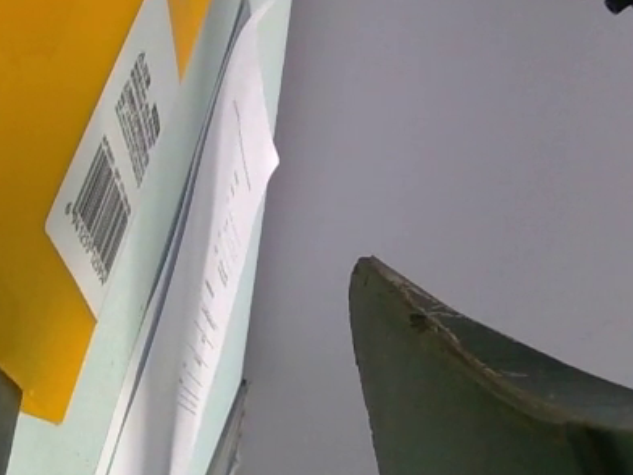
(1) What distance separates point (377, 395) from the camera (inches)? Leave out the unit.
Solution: 5.3
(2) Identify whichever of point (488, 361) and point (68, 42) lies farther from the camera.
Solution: point (68, 42)
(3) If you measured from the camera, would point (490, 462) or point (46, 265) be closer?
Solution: point (490, 462)
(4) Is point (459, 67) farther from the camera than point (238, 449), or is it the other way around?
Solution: point (238, 449)
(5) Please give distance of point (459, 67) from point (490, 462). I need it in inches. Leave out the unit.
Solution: 20.0
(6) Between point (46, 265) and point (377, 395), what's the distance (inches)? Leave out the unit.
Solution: 3.2
